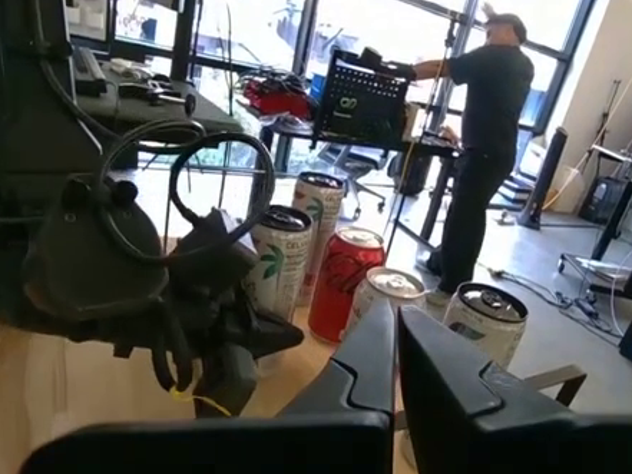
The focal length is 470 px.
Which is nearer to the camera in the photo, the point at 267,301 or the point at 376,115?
the point at 267,301

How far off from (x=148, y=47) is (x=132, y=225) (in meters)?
3.17

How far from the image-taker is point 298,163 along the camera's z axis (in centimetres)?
375.3

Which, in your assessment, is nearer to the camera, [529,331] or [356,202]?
[529,331]

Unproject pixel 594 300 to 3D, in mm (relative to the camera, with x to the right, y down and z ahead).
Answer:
(1885, 428, 2971)

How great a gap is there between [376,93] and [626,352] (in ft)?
6.62

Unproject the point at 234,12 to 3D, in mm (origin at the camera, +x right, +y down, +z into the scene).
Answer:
(-591, -1654, 3495)

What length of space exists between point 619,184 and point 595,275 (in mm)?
2347

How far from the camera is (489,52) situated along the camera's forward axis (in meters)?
2.17

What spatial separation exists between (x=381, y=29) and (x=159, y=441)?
14.071ft

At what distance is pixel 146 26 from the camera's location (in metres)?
3.01

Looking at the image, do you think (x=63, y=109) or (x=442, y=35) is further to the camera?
(x=442, y=35)

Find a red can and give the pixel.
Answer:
[348,282]

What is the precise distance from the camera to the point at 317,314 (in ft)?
1.68

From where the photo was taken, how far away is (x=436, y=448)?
70 millimetres

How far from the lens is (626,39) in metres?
4.39

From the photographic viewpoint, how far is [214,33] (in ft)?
11.38

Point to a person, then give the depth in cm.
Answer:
[482,142], 230.9 cm

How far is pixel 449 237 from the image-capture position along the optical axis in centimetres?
257.9
